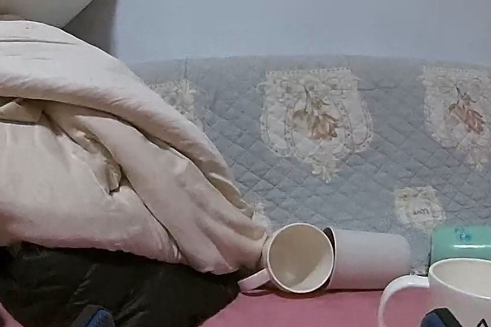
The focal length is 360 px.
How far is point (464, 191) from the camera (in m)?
0.573
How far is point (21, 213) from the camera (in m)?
0.250
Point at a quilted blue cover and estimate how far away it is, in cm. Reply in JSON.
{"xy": [408, 147], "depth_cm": 58.8}
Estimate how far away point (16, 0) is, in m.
0.387
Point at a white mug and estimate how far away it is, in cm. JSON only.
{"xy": [297, 258], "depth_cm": 43.2}
